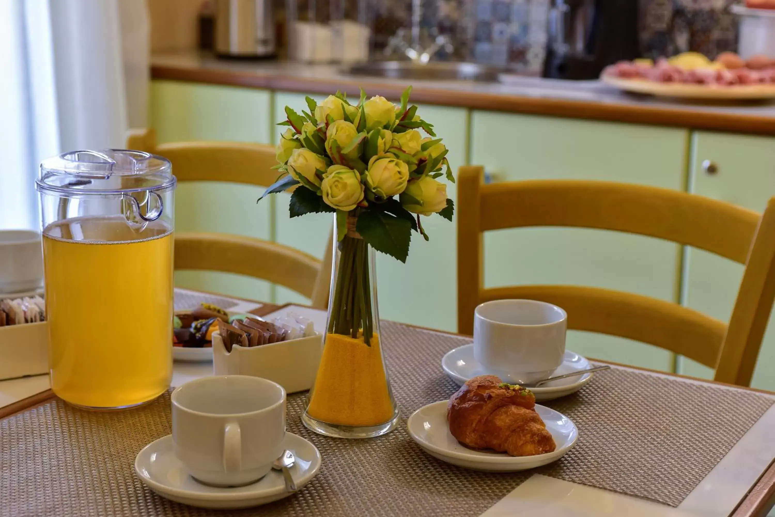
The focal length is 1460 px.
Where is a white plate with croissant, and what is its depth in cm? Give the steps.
Location: (492, 428)
Endpoints: (407, 422), (577, 434)
Size in the image = √((577 - 407)² + (434 - 422)²) = 170 px
Real size ≈ 15.0 cm
Distance = focal length · real size / size in the image = 1460 · 15.0 / 170 = 128.8 cm
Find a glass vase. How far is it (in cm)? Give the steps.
Location: (353, 351)
Endpoints: (351, 436), (353, 216)
Size in the image = √((353 - 351)² + (436 - 216)²) = 220 px
Real size ≈ 20.1 cm
Distance = focal length · real size / size in the image = 1460 · 20.1 / 220 = 133.4 cm
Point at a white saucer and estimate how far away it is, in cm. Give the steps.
Location: (206, 496)
Endpoints: (139, 477), (316, 473)
Size in the image = √((316 - 139)² + (477 - 473)²) = 177 px
Real size ≈ 14.6 cm
Distance = focal length · real size / size in the image = 1460 · 14.6 / 177 = 120.4 cm
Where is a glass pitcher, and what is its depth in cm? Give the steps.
Location: (108, 275)
Endpoints: (105, 152), (112, 408)
Size in the image = √((112 - 105)² + (408 - 152)²) = 256 px
Real size ≈ 23.8 cm
Distance = focal length · real size / size in the image = 1460 · 23.8 / 256 = 135.7 cm
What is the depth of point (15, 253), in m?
1.526
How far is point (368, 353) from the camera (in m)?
1.332
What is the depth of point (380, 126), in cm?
127.1
